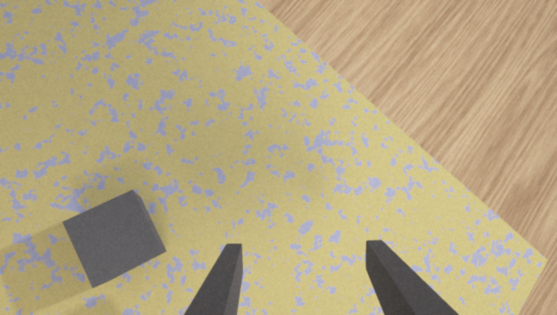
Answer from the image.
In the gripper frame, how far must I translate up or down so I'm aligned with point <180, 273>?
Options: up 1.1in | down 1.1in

down 1.1in

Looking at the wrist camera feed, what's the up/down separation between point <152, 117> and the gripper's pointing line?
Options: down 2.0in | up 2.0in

up 2.0in

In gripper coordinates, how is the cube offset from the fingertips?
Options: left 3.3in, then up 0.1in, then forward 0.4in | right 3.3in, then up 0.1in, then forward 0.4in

left 3.3in, then up 0.1in, then forward 0.4in

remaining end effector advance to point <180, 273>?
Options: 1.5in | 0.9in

1.5in

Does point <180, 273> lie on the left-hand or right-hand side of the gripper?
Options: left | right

left

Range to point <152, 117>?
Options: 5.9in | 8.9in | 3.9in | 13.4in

8.9in

